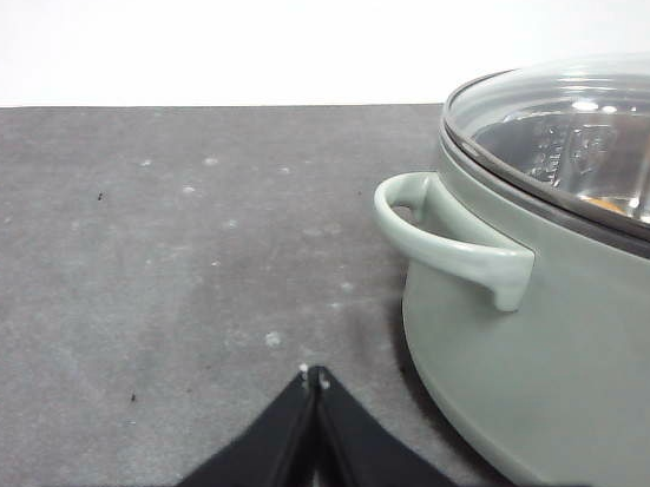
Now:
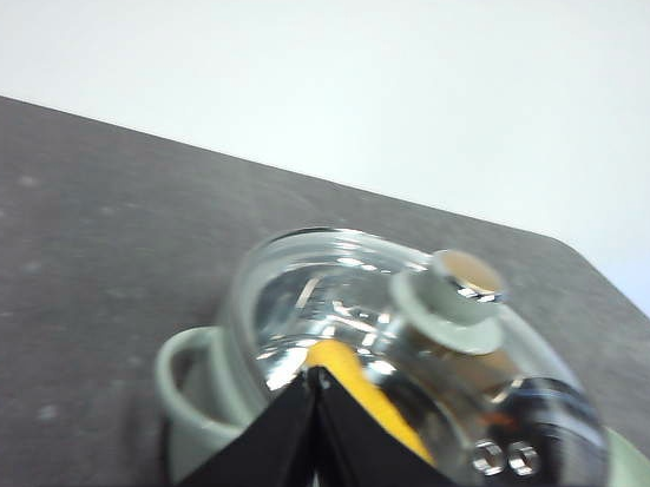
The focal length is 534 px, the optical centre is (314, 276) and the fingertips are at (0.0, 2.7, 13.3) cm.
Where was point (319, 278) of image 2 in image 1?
[548, 133]
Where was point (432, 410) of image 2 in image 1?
out of view
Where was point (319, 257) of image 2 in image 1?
[547, 105]
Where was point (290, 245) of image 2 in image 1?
[495, 96]
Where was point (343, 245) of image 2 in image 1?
[572, 89]
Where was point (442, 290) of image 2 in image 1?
out of view
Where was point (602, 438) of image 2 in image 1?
out of view
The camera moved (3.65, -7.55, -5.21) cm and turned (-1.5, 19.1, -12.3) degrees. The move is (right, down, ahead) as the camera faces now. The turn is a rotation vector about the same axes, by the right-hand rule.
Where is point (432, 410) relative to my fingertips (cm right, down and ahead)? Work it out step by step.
Same point in image 1: out of view, so can't triangulate
Estimated depth ≈ 37.1 cm
Right of the camera = (x - centre x) · depth / focal length = (432 - 314) · 37.1 / 534 = 8.2 cm
Down from the camera = (y - centre y) · depth / focal length = (410 - 276) · 37.1 / 534 = 9.3 cm
Offset = (right, down, depth) - fingertips = (8.2, 9.3, 37.1) - (0.0, 2.7, 13.3) = (8.2, 6.6, 23.8) cm
Between the fingers? no
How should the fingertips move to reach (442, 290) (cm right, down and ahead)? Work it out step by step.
Same point in image 1: out of view, so can't triangulate
Estimated depth ≈ 28.4 cm
Right of the camera = (x - centre x) · depth / focal length = (442 - 314) · 28.4 / 534 = 6.8 cm
Down from the camera = (y - centre y) · depth / focal length = (290 - 276) · 28.4 / 534 = 0.7 cm
Offset = (right, down, depth) - fingertips = (6.8, 0.7, 28.4) - (0.0, 2.7, 13.3) = (6.8, -2.0, 15.1) cm
Between the fingers? no
